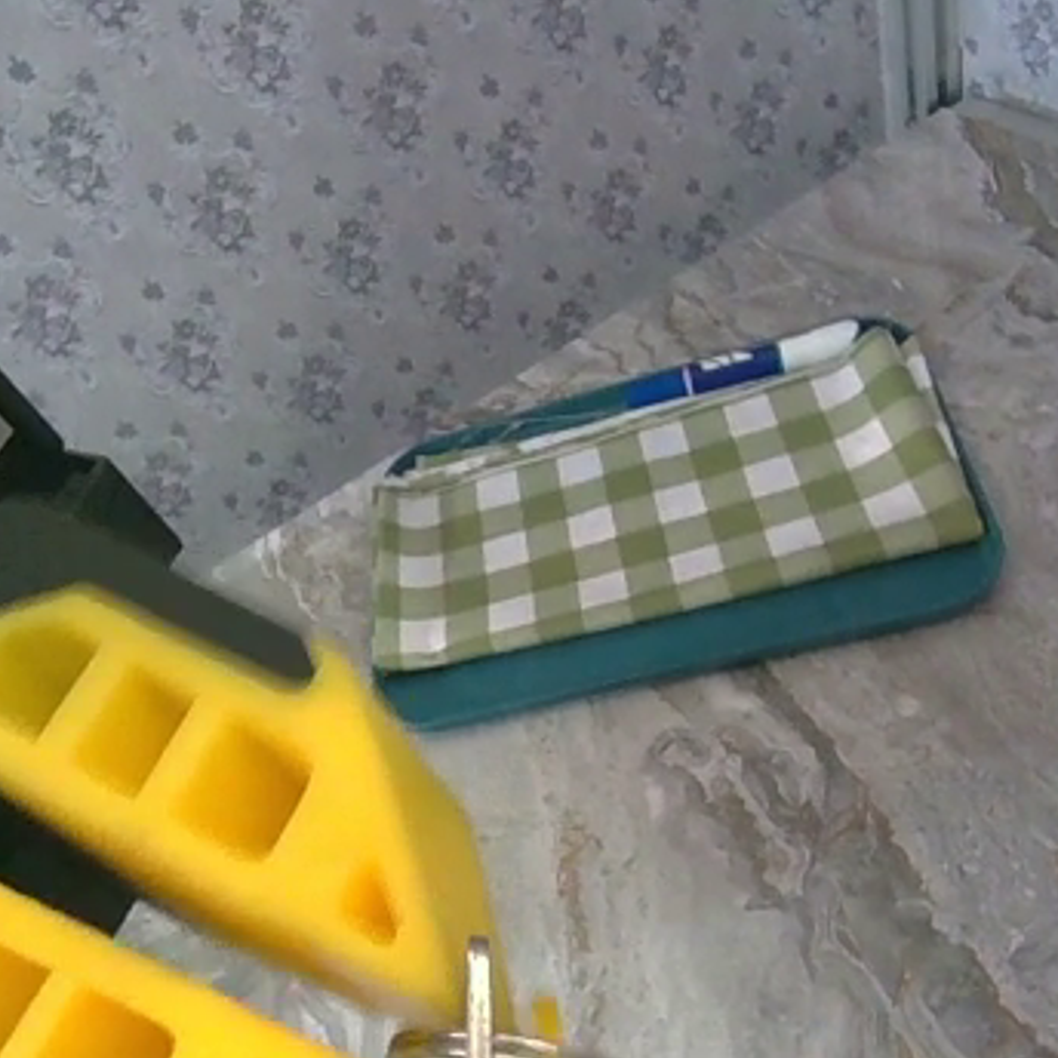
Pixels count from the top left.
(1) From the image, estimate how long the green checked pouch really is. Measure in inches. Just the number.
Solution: 11.8
